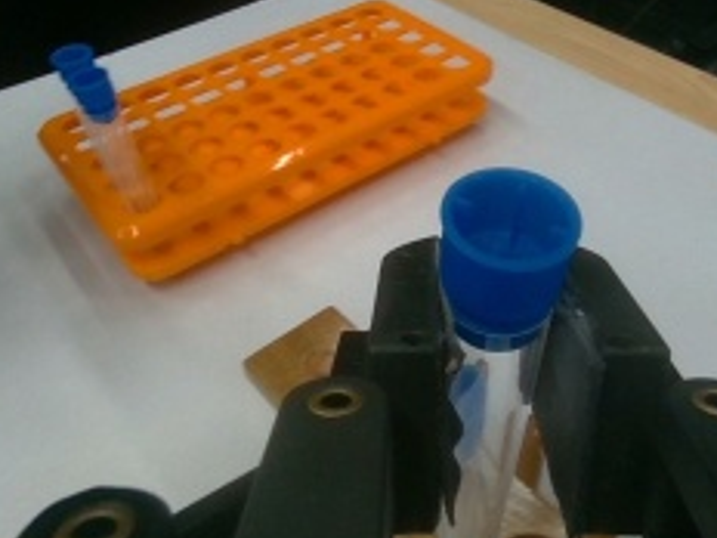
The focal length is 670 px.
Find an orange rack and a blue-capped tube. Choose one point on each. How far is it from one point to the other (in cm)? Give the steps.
Orange rack: at (267, 128), depth ~ 36.5 cm
Blue-capped tube: at (511, 224), depth ~ 7.1 cm
Offset in the image plane ~ 11.6 cm
Depth offset = 36.5 - 7.1 = 29.4 cm
Distance = sqrt(offset in the image plane**2 + depth offset**2) = sqrt(11.6**2 + 29.4**2) = 31.6 cm
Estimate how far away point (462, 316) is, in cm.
7.4
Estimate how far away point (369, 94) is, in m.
0.39
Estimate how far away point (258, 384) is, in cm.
20.6
